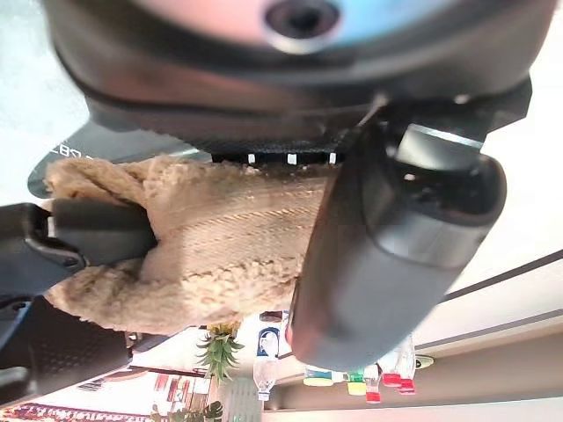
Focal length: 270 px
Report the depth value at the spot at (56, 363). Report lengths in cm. roughly 14.9 centimeters
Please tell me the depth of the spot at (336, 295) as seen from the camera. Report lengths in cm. roughly 7.3 centimeters
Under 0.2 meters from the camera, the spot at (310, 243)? yes
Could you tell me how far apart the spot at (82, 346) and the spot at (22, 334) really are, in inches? roughly 1.2 inches
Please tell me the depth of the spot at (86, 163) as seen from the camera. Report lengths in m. roughly 0.109 meters
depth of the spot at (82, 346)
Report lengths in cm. roughly 15.9 centimeters
